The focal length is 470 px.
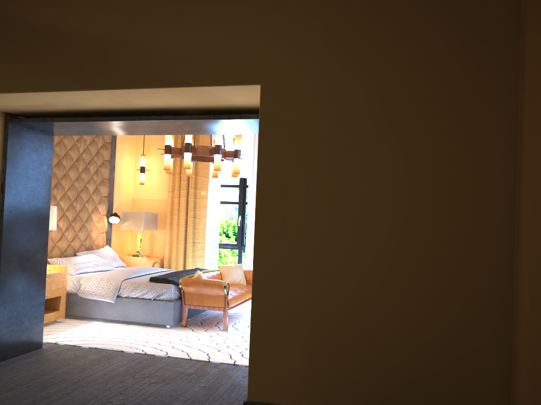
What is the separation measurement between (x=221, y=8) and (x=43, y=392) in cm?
302

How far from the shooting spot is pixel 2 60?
11.4ft

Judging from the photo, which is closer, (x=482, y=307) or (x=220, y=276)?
(x=482, y=307)

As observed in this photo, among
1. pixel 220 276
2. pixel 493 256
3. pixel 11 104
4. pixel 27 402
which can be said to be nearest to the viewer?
pixel 493 256

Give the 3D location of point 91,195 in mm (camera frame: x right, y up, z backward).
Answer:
(-2766, 262, -7222)

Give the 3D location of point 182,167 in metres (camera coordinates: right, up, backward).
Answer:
(-1.52, 0.78, -8.08)

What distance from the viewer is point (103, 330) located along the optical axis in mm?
5383

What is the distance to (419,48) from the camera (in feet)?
9.08

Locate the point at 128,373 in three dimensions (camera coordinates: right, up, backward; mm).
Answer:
(-1204, -1366, -3960)

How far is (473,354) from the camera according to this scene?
8.64ft

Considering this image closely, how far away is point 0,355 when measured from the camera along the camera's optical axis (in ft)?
13.5

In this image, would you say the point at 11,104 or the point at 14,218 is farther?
the point at 14,218

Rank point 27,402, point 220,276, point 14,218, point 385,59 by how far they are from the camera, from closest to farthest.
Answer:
point 385,59
point 27,402
point 14,218
point 220,276

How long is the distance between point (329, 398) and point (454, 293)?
0.96 metres

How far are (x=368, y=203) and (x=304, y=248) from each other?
1.55 ft

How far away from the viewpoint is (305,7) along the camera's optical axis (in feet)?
9.66

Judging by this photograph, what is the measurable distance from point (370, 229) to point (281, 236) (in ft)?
1.79

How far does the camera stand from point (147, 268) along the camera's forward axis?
6.71 metres

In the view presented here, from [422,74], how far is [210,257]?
19.0ft

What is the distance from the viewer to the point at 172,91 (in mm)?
3232

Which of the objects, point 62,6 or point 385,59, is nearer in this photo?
point 385,59

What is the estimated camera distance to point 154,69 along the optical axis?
3181 millimetres

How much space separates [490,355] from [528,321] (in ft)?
1.24
